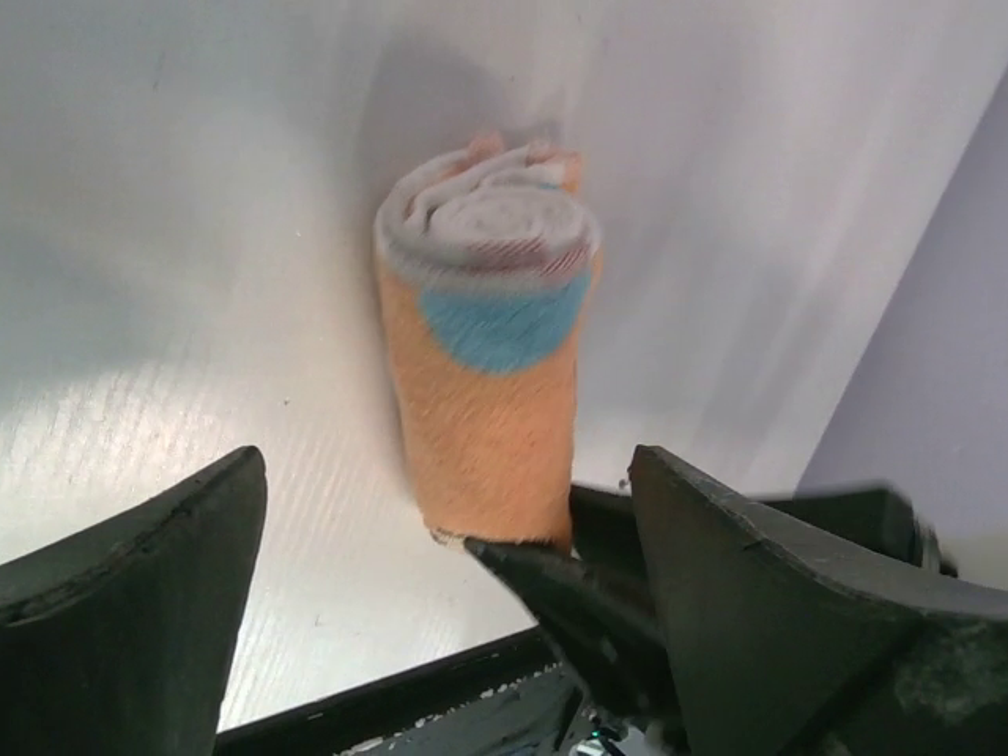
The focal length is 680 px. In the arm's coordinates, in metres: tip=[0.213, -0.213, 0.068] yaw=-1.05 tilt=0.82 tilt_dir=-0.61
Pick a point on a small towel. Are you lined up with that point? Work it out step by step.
Small towel: at (487, 232)
Spot straight below the gripper: (294, 360)
Offset right in the picture ≈ 0.034 m
Offset up in the picture ≈ 0.038 m
Picture right, in the arm's axes = (cos(yaw), sin(yaw)) = (cos(-1.05), sin(-1.05)) = (0.498, -0.867)
Picture up, in the arm's axes = (-sin(yaw), cos(yaw)) = (0.867, 0.498)
Move = offset right × picture right + offset up × picture up = 0.034 × (0.498, -0.867) + 0.038 × (0.867, 0.498) = (0.050, -0.011) m
New position = tip + move = (0.213, -0.213) + (0.050, -0.011) = (0.263, -0.224) m
Distance to move = √(0.050² + (-0.011)²) = 0.051 m
Lined up (within 0.02 m)? 0.051 ≥ 0.02, so no
